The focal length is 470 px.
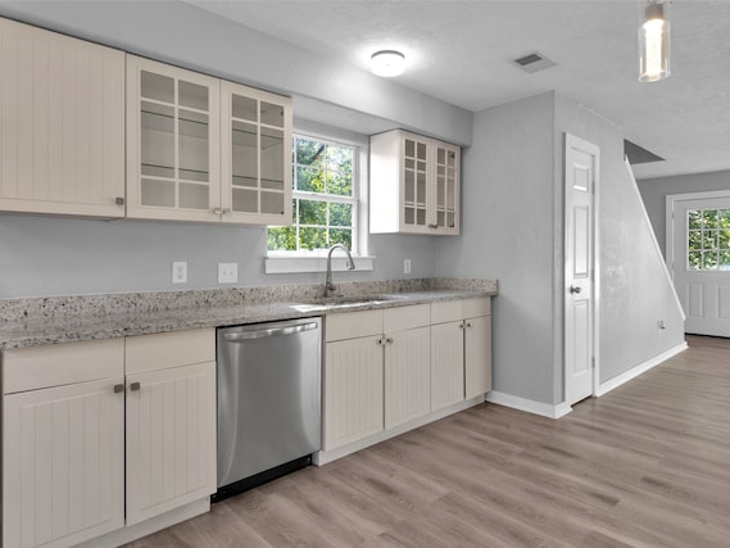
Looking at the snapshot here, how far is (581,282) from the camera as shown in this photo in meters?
3.76

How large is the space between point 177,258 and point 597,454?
2717 millimetres

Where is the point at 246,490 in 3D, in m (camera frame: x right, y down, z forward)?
(-0.60, 1.10, 2.41)

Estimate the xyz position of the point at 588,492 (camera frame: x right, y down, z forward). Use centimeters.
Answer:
(113, 111, 235)

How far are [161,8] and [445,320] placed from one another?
2.51 m

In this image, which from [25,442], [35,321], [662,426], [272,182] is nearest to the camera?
[25,442]

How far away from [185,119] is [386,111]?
4.65ft

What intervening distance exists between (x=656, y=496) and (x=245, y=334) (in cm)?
219

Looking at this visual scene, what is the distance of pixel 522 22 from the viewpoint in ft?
8.09

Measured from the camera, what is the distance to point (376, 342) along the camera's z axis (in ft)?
9.62

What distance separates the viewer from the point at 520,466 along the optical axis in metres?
2.65

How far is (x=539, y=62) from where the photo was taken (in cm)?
295

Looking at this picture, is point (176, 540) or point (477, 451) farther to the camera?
point (477, 451)

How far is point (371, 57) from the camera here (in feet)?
9.46

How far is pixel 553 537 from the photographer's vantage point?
1.98 meters

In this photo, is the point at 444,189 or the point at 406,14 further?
the point at 444,189

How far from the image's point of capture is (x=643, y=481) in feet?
8.00

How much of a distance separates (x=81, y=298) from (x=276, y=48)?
5.49 feet

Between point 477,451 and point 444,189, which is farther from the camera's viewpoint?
point 444,189

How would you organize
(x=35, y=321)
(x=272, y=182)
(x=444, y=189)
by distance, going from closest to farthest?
(x=35, y=321)
(x=272, y=182)
(x=444, y=189)

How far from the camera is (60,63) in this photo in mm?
2034

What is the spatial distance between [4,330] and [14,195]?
543 mm

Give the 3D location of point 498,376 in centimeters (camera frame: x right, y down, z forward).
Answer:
(109, 84, 381)
